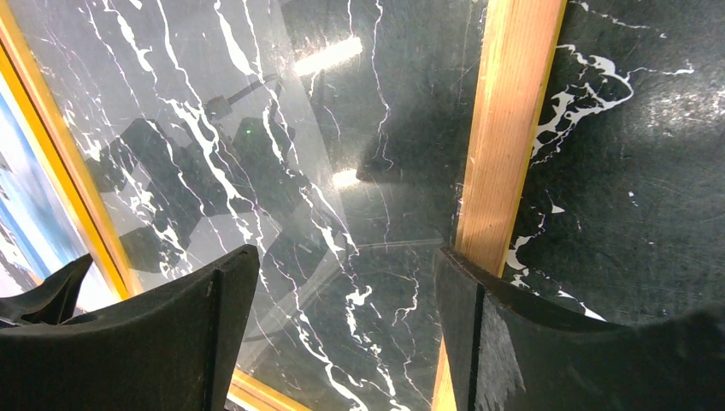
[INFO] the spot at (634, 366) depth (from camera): 1.8 in.
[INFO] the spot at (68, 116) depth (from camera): 10.4 in.
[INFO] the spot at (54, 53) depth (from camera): 9.1 in.
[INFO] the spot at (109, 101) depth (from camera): 9.1 in.
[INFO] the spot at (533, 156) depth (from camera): 5.0 in.
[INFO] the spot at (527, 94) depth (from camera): 4.3 in.
